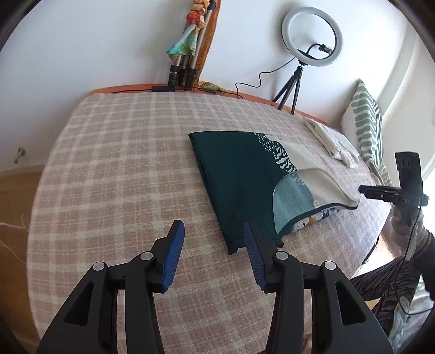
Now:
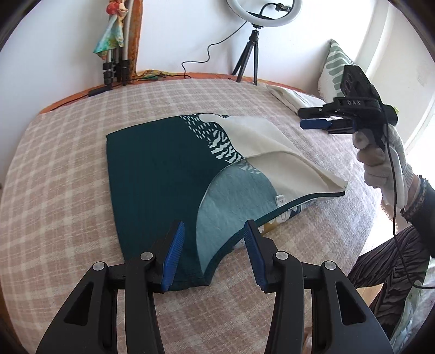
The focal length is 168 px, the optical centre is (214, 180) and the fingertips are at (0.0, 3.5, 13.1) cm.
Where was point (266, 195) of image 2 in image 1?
[307, 199]
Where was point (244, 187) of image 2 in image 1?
[296, 191]
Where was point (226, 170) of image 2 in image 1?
[286, 177]
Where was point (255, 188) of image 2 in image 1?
[302, 193]
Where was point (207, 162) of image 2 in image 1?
[273, 169]
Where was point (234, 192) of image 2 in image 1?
[291, 192]
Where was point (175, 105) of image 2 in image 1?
[237, 121]
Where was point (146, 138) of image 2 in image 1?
[228, 144]
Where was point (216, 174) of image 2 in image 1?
[280, 179]
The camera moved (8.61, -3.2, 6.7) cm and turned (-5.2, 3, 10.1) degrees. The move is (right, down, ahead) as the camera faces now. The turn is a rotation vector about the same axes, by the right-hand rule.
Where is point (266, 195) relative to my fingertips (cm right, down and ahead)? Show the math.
Match in image 1: (307, 199)
Lens distortion: too large to triangulate
Estimated depth ≈ 18.6 cm
Right of the camera ≈ 6.0 cm
Down from the camera ≈ 1.8 cm
From the fingertips = (right, down, depth) − fingertips = (6.0, 1.8, 18.6) − (0.0, 3.5, 13.1) = (6.0, -1.7, 5.5) cm
Would closing now pinch that exact spot? no
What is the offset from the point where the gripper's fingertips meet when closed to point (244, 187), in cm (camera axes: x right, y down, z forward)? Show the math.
Match in image 1: (296, 191)
Lens distortion: too large to triangulate
Estimated depth ≈ 18.5 cm
Right of the camera = (x − centre x) × depth ÷ focal length = (244 − 214) × 18.5 ÷ 168 = 3.3 cm
Down from the camera = (y − centre y) × depth ÷ focal length = (187 − 180) × 18.5 ÷ 168 = 0.8 cm
From the fingertips = (right, down, depth) − fingertips = (3.3, 0.8, 18.5) − (0.0, 3.5, 13.1) = (3.3, -2.7, 5.4) cm
Would closing now pinch that exact spot? no
